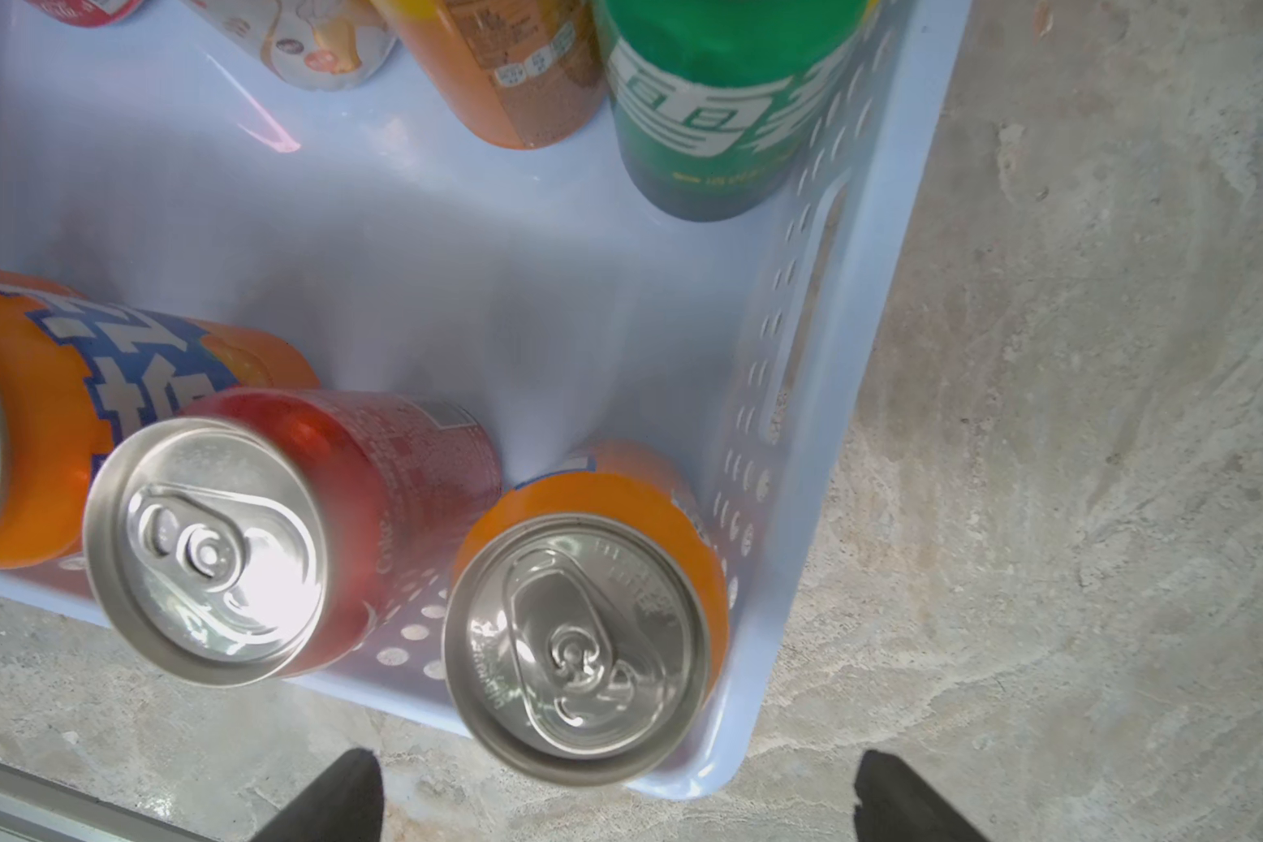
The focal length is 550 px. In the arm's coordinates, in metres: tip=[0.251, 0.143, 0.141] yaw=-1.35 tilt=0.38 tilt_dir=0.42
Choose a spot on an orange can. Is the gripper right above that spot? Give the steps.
Orange can: at (588, 585)
Spot straight below the gripper: (624, 733)
Error right in the image ≈ -0.007 m
Error up in the image ≈ 0.027 m
Image right, in the arm's axes = (cos(yaw), sin(yaw)) = (cos(-1.35), sin(-1.35)) = (0.219, -0.976)
Image up, in the arm's axes = (-sin(yaw), cos(yaw)) = (0.976, 0.219)
Move = error right * image right + error up * image up = -0.007 * (0.219, -0.976) + 0.027 * (0.976, 0.219) = (0.025, 0.013) m
Goal = tip + move = (0.251, 0.143) + (0.025, 0.013) = (0.276, 0.156) m
Length of the move = sqrt(0.025^2 + 0.013^2) = 0.028 m
Lined up (within 0.02 m)? 0.028 >= 0.02, so no
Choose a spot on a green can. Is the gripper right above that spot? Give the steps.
Green can: at (724, 27)
Spot straight below the gripper: (624, 733)
Error right in the image ≈ 0.017 m
Error up in the image ≈ 0.123 m
Image right, in the arm's axes = (cos(yaw), sin(yaw)) = (cos(-1.35), sin(-1.35)) = (0.219, -0.976)
Image up, in the arm's axes = (-sin(yaw), cos(yaw)) = (0.976, 0.219)
Move = error right * image right + error up * image up = 0.017 * (0.219, -0.976) + 0.123 * (0.976, 0.219) = (0.124, 0.010) m
Goal = tip + move = (0.251, 0.143) + (0.124, 0.010) = (0.375, 0.153) m
Length of the move = sqrt(0.124^2 + 0.010^2) = 0.124 m
Lined up (within 0.02 m)? 0.124 >= 0.02, so no
